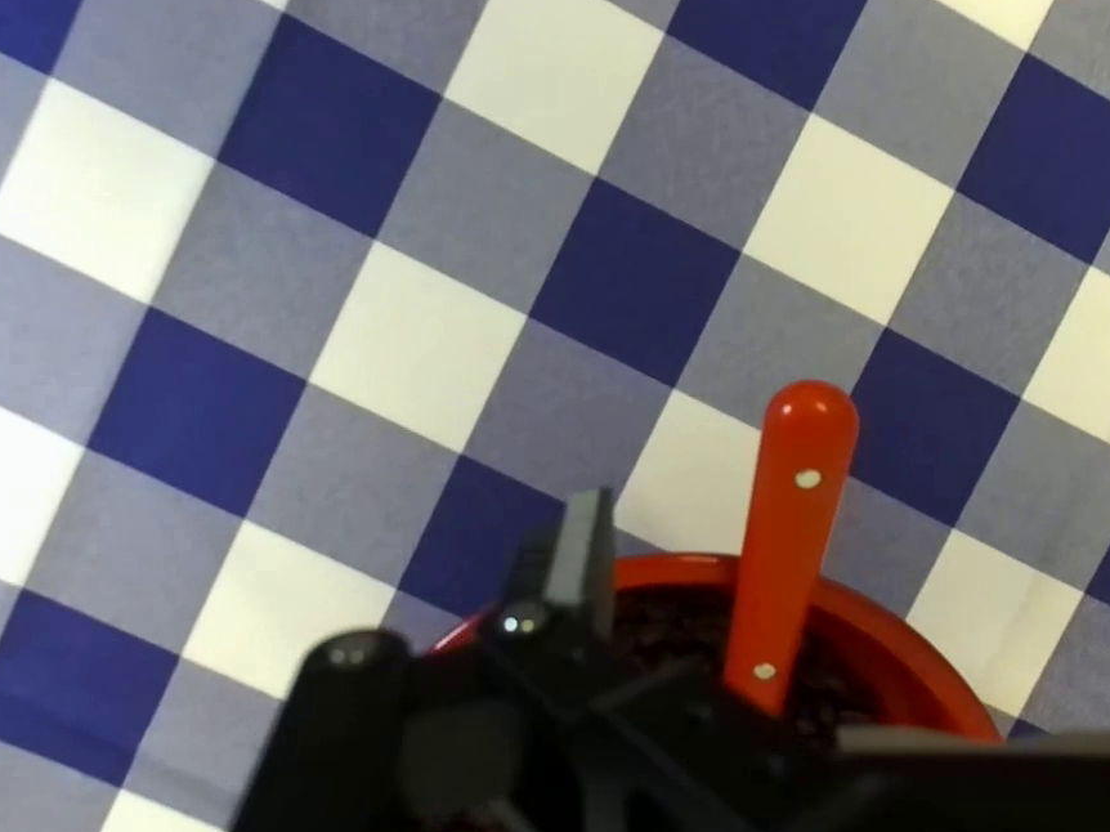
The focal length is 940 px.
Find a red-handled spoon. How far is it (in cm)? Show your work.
Pixel: (811, 424)
Edge pixels: (744, 535), (823, 555)
Size in the image = sqrt((823 - 744)^2 + (555 - 535)^2) = 81 px
Real size: about 1.7 cm
Distance from the camera = focal length * real size / size in the image = 940 * 1.7 / 81 = 19.7 cm
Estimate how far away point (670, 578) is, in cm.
21.5
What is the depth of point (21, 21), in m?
0.234
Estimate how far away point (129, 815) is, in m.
0.257
